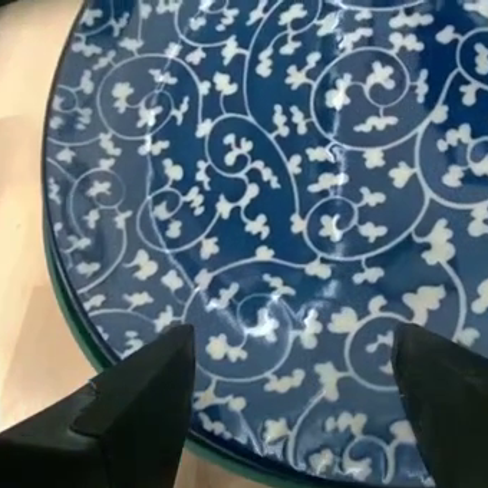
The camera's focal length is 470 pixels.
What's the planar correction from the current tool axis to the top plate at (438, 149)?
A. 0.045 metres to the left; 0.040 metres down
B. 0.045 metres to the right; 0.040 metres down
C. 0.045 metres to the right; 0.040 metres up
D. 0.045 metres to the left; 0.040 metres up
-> C. 0.045 metres to the right; 0.040 metres up
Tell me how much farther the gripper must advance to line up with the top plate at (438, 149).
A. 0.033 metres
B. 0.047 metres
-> B. 0.047 metres
